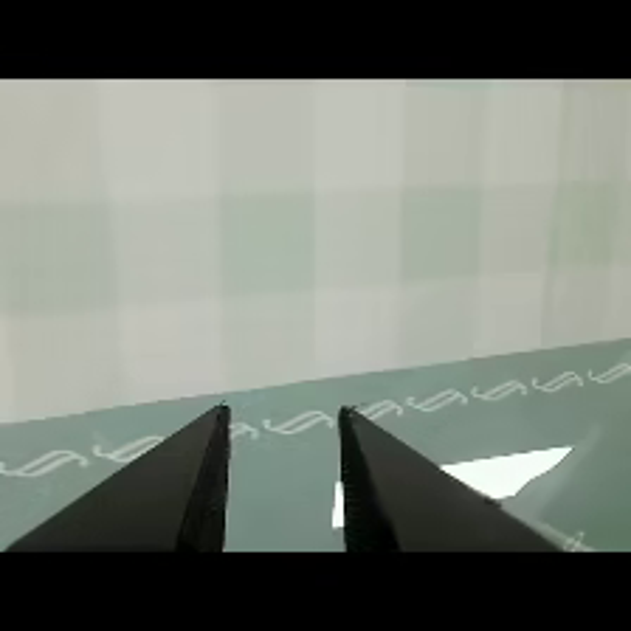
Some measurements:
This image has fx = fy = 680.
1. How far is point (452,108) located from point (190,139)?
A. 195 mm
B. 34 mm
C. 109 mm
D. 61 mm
C. 109 mm
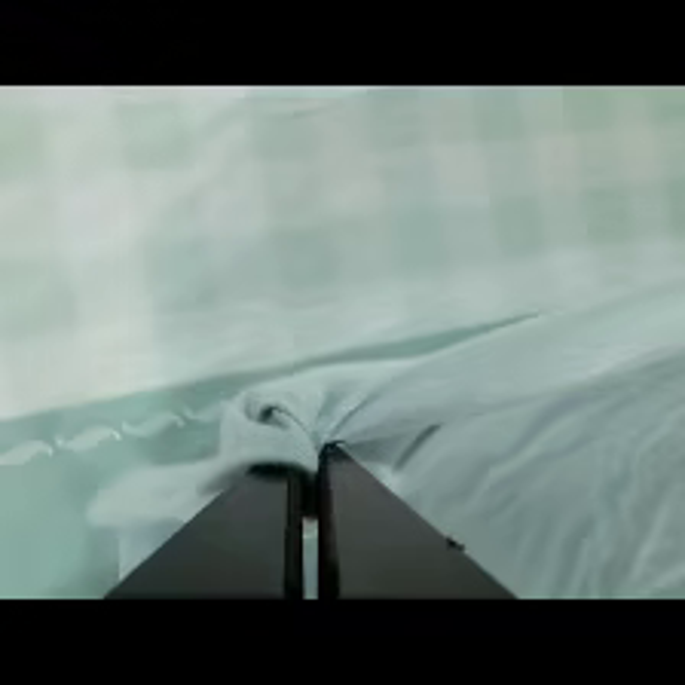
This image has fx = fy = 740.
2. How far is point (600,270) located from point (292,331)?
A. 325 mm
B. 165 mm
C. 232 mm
C. 232 mm
